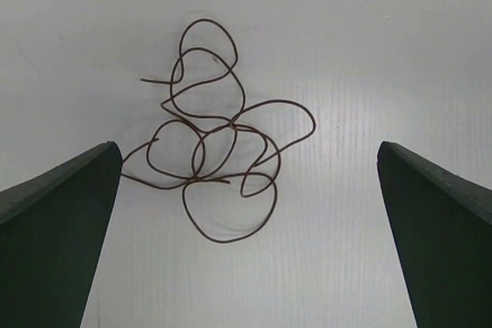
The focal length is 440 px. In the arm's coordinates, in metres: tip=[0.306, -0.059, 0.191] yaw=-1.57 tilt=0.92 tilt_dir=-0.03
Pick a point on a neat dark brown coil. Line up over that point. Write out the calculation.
Neat dark brown coil: pixel (200, 174)
Spot straight below the gripper: (241, 132)
Error right in the picture ≈ -0.030 m
Error up in the picture ≈ -0.031 m
Picture right, in the arm's axes = (cos(yaw), sin(yaw)) = (cos(-1.57), sin(-1.57)) = (0.001, -1.000)
Picture up, in the arm's axes = (-sin(yaw), cos(yaw)) = (1.000, 0.001)
Move = error right × picture right + error up × picture up = -0.030 × (0.001, -1.000) + (-0.031) × (1.000, 0.001) = (-0.031, 0.030) m
New position = tip + move = (0.306, -0.059) + (-0.031, 0.030) = (0.275, -0.029) m
Distance to move = √((-0.031)² + 0.030²) = 0.043 m
Lined up before the move (within 0.02 m)? 0.043 ≥ 0.02, so no
